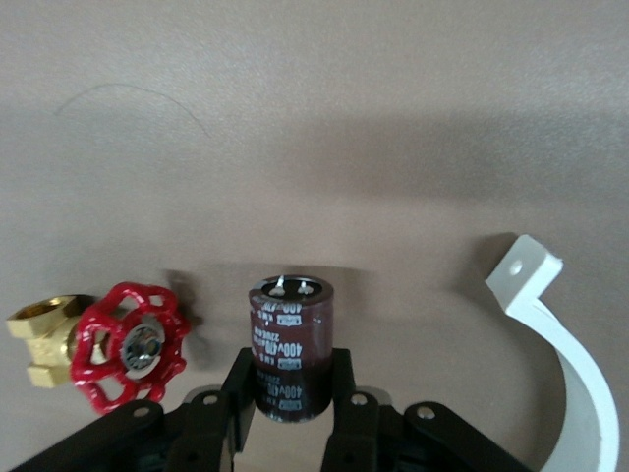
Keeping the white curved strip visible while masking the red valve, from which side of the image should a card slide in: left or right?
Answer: left
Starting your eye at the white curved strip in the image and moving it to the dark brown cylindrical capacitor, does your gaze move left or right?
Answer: left
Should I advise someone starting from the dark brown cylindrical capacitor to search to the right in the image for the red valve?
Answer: no
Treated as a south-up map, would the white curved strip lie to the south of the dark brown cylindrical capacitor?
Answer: no
